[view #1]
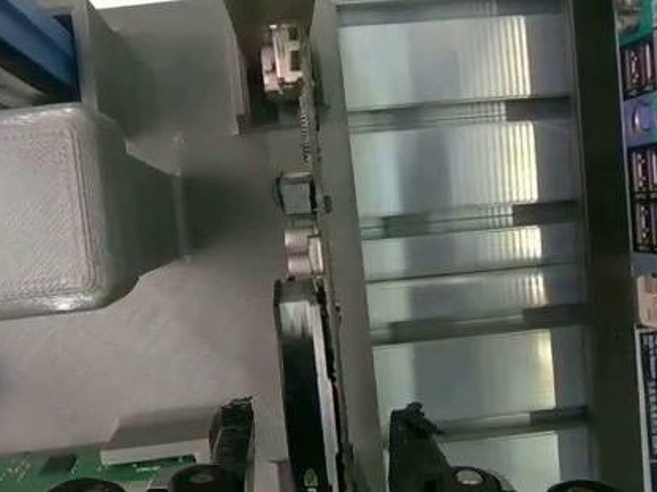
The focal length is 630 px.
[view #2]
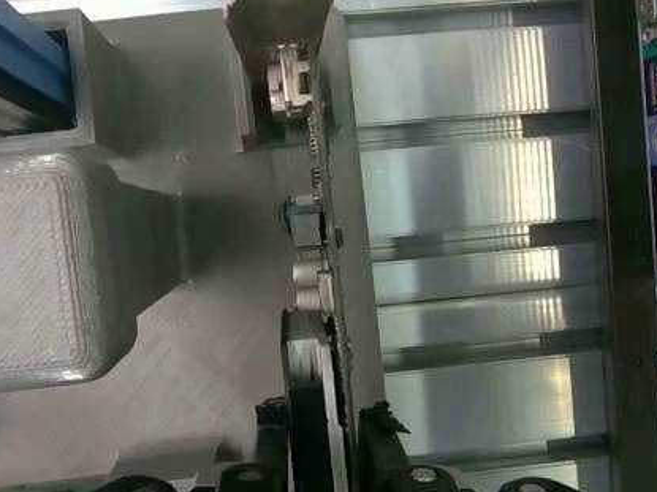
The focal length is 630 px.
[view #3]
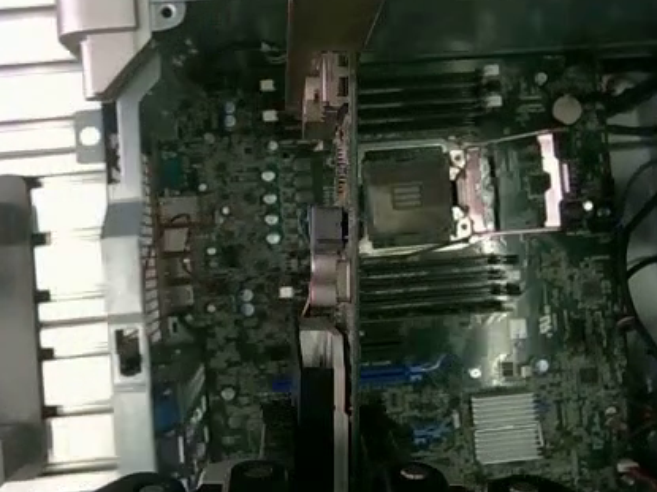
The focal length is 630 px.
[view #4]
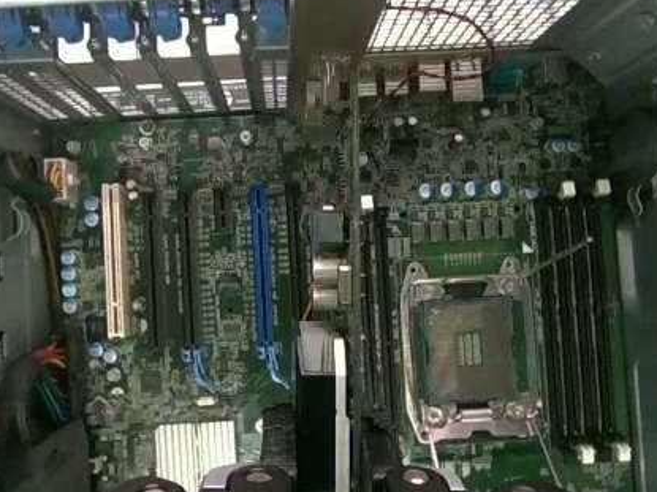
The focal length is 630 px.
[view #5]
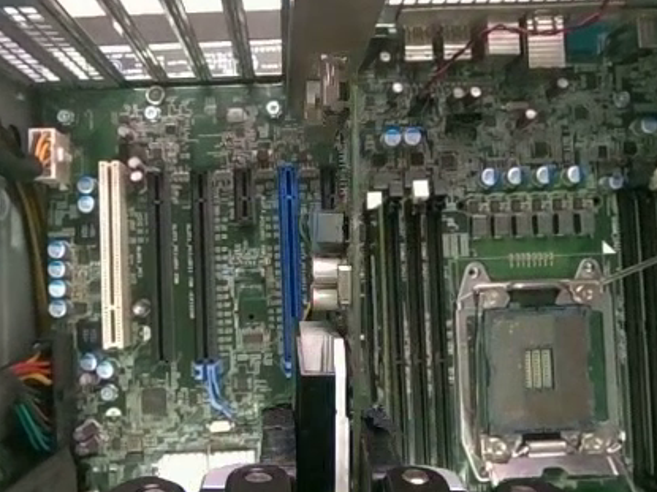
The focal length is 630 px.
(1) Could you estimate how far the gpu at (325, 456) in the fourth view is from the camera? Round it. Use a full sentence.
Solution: The z-distance from the camera to the gpu at (325, 456) in the fourth view is 13 centimeters.
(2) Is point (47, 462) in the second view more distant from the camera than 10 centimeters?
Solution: yes
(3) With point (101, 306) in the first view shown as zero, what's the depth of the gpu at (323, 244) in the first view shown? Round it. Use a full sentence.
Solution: Along the optical axis, the gpu at (323, 244) in the first view shown is offset behind point (101, 306) in the first view shown by 7 centimeters.
